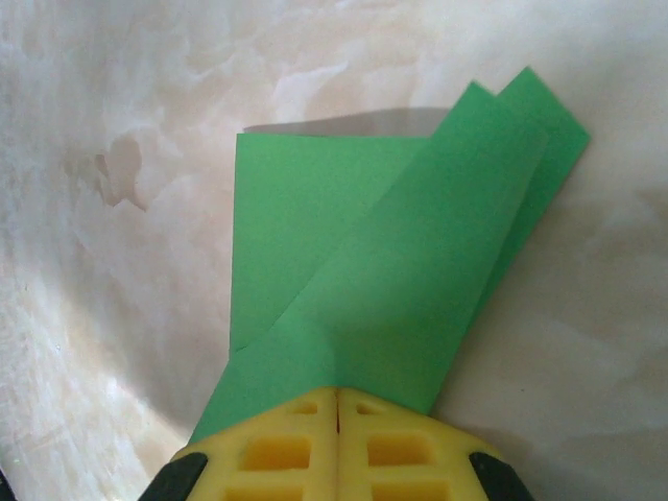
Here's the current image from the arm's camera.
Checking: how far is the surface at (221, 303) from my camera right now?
~12.2cm.
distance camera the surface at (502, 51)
~6.5cm.
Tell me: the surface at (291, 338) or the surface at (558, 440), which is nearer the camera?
The surface at (558, 440).
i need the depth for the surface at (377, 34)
~7.9cm.
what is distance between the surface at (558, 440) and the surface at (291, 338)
~5.9cm.
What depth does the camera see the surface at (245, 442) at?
~6.8cm.
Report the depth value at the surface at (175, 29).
~12.3cm.
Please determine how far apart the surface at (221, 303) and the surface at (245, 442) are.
~5.9cm.
